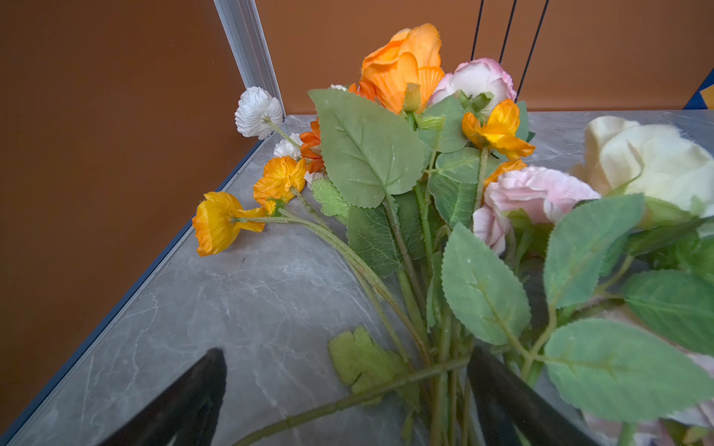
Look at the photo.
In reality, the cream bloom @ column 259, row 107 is 5.6 cm wide.
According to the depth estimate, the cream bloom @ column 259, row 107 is 28.9 cm from the camera.
